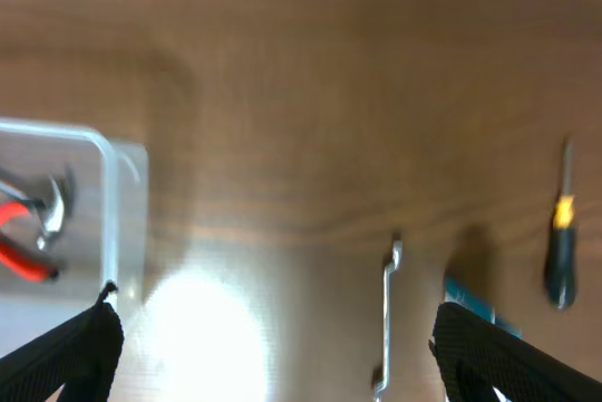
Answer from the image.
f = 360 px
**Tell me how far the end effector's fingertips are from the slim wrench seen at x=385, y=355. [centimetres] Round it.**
31 centimetres

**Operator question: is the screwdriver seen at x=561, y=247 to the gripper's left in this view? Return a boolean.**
false

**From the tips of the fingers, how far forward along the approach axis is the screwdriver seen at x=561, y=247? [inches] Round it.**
8 inches

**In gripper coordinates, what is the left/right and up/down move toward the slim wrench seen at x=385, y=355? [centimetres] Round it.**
11 centimetres right, 22 centimetres down

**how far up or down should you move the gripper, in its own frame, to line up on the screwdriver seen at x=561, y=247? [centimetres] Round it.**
10 centimetres down

